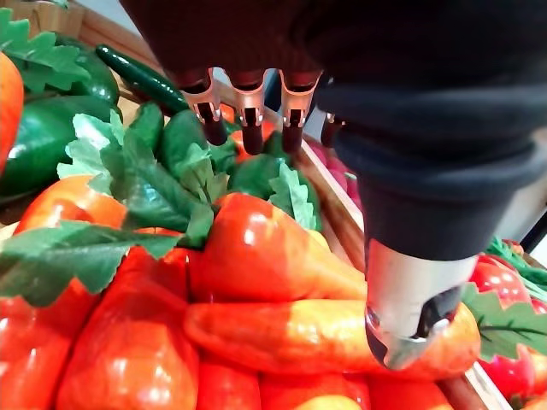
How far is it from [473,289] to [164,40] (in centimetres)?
17.2

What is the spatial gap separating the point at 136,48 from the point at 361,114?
1.740 feet

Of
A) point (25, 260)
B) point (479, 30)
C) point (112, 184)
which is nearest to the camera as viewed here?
point (479, 30)

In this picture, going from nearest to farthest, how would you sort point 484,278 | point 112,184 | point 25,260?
point 25,260, point 112,184, point 484,278

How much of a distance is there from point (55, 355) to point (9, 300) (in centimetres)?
2.0

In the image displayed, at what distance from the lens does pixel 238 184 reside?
0.724 feet

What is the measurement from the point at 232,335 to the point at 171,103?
0.33 metres

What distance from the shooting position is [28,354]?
0.07 meters

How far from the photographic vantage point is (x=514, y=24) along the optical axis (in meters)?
0.04

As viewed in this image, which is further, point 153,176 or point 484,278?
point 484,278

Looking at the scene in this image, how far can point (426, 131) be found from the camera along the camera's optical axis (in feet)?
0.15

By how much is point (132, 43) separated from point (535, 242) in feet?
3.48

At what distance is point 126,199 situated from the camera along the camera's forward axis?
0.09m

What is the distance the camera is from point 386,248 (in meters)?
0.06

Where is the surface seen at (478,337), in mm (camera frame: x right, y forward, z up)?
(88, 115, -55)

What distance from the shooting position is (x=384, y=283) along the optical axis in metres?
0.07

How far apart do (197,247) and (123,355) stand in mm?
37

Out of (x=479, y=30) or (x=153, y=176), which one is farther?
(x=153, y=176)

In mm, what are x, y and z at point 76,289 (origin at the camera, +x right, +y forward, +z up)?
(-66, 84, -25)

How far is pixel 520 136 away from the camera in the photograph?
0.05 metres

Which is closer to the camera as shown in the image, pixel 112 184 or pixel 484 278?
pixel 112 184

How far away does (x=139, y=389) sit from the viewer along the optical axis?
6.9 cm

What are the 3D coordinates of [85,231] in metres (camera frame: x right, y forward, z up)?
(-0.056, 0.075, -0.005)
